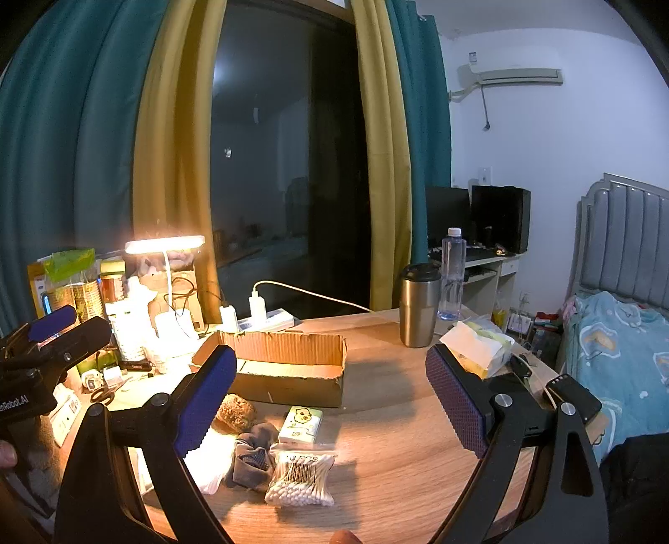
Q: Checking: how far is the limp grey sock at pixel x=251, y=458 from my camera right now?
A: about 24.1 cm
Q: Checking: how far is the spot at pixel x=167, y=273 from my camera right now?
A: about 52.5 cm
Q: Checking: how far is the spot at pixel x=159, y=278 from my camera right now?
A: about 51.7 cm
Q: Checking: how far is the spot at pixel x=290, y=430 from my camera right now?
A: about 29.2 cm
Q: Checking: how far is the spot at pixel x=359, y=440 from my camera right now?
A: about 29.9 cm
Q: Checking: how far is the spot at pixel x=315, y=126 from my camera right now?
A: about 114.8 cm
